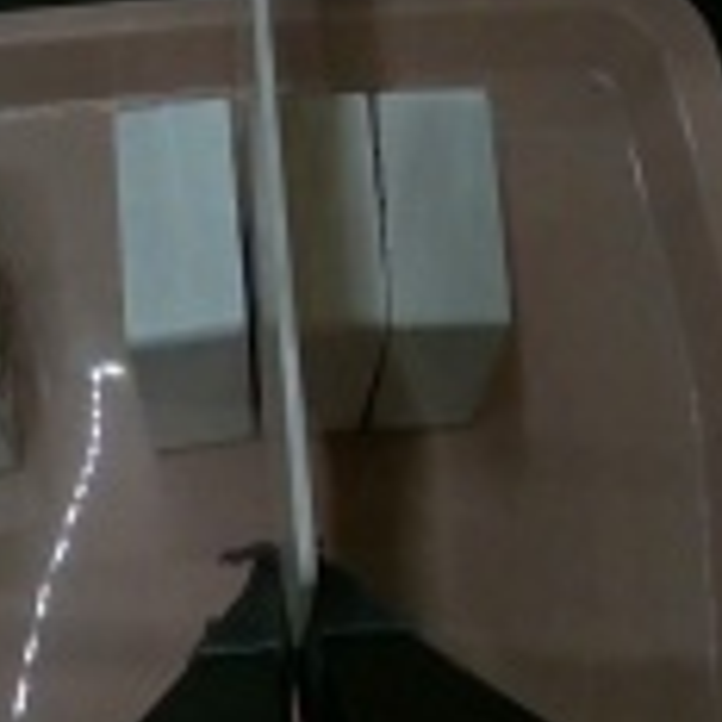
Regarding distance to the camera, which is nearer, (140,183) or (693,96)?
(140,183)

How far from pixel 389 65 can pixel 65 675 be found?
0.406ft

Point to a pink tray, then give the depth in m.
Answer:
(662, 637), 0.197 m

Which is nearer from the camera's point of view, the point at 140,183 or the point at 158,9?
the point at 140,183

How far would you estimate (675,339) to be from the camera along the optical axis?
0.215 meters

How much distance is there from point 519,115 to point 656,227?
0.116 feet

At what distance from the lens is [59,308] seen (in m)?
0.204

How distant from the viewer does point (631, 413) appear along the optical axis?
8.24 inches

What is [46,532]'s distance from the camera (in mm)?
190

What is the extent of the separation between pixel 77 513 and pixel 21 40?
81 millimetres

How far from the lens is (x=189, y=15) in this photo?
0.221 m

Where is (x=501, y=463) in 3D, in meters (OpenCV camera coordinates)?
(0.028, 0.016, 0.203)

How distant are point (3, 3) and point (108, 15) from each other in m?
0.031

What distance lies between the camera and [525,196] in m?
0.222

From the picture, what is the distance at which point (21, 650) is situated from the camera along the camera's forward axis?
0.184m

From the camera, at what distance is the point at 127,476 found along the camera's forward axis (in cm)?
19.5

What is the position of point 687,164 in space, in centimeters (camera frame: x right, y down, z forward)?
(7.0, -3.1, 22.0)
